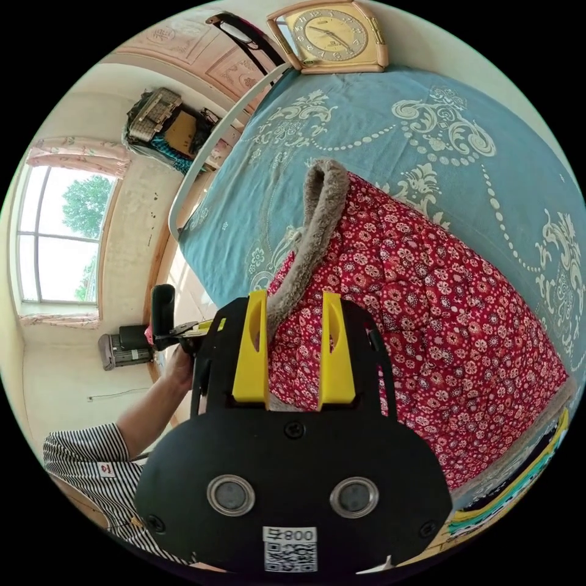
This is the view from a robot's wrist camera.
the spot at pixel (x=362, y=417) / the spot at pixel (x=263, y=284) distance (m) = 0.30
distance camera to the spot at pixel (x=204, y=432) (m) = 0.04
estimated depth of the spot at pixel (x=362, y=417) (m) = 0.05
